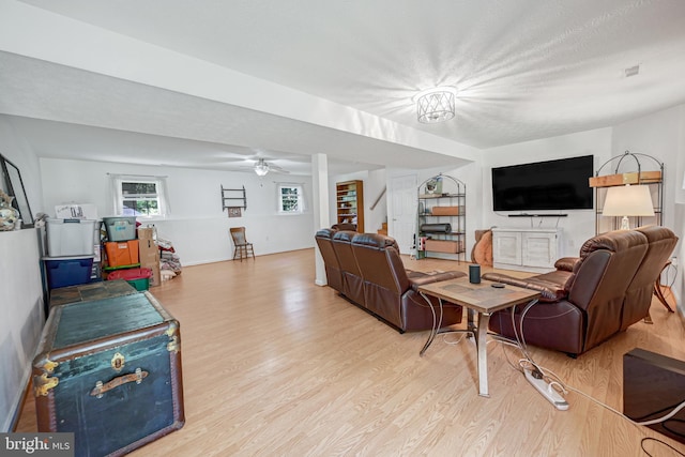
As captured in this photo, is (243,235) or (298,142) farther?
(243,235)

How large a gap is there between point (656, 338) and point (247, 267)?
249 inches

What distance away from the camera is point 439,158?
5391 mm

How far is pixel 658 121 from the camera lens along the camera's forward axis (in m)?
3.77

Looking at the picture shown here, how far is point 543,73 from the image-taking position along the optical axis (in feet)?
8.52

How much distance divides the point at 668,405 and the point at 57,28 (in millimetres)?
3968

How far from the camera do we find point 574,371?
2027mm

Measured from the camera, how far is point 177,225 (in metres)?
6.69

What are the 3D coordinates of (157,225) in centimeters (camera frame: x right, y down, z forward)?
(-417, -7, 645)

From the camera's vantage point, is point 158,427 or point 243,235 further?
point 243,235

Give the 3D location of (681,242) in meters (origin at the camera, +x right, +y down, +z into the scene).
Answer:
(3.83, 0.16, 3.23)

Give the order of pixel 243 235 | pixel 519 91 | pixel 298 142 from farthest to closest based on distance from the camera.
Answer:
pixel 243 235, pixel 298 142, pixel 519 91

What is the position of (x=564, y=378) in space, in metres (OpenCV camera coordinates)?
(1.52, 1.03, 1.96)

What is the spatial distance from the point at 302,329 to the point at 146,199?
549 cm

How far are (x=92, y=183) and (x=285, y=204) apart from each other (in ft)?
14.5

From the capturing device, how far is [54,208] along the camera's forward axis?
5305 millimetres

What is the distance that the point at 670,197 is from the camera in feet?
12.3

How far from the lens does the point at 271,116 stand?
2750mm

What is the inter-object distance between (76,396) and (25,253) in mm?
1831

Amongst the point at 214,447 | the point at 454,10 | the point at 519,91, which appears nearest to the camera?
the point at 214,447

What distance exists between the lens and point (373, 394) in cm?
188

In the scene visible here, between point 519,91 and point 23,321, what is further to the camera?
point 519,91

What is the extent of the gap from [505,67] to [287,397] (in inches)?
123
